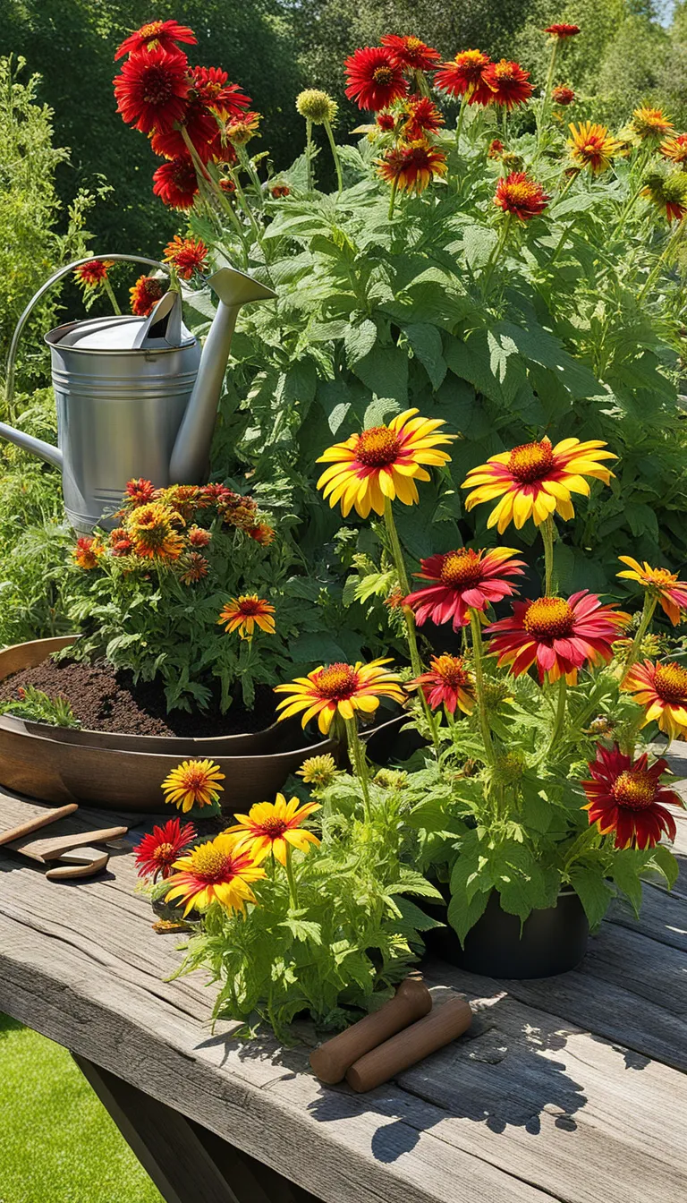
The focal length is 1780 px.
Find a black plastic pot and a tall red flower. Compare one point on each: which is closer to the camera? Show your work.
Black plastic pot: pixel (512, 947), depth: about 178.7 cm
Tall red flower: pixel (556, 635), depth: about 157.2 cm
Compare the depths: 157.2 < 178.7
Closer to the camera: tall red flower
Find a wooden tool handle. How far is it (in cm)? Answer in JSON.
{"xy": [411, 1045], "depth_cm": 163.9}
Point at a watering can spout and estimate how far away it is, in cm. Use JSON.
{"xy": [211, 376], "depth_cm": 236.4}
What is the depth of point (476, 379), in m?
2.376
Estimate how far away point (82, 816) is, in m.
2.145
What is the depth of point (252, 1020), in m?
1.705
